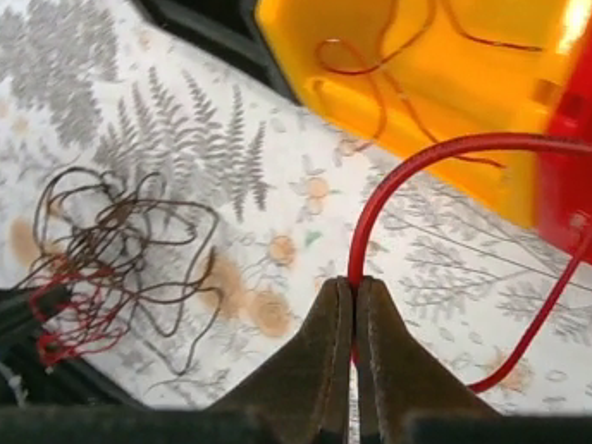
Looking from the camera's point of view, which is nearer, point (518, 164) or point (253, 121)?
point (518, 164)

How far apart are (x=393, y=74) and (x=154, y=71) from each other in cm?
17.7

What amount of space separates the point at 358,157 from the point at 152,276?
184 mm

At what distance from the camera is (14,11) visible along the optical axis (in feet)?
1.670

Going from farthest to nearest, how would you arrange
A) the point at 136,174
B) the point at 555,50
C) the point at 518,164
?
the point at 136,174 > the point at 518,164 > the point at 555,50

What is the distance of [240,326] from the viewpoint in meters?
0.408

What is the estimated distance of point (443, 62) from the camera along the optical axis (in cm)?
29.3

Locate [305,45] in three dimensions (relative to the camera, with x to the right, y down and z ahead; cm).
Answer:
(0.4, -7.0, 26.9)

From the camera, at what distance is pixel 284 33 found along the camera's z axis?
10.23 inches

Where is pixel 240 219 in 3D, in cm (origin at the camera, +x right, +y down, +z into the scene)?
(-3.1, -0.2, 39.4)

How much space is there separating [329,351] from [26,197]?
48.6 centimetres

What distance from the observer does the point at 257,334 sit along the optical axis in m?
0.399

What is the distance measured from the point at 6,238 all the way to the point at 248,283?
0.872ft

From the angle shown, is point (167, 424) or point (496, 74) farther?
point (496, 74)

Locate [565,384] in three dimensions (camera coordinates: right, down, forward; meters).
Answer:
(0.117, 0.071, 0.284)

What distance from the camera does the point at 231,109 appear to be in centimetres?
38.6

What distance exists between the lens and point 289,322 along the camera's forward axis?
0.382 meters

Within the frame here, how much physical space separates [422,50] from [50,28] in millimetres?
300

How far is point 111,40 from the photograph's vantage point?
17.48 inches

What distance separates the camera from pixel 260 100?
37.1cm

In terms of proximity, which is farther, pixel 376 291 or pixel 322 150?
pixel 322 150

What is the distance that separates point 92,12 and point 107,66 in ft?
0.122

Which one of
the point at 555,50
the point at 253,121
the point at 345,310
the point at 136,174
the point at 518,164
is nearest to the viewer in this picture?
the point at 345,310
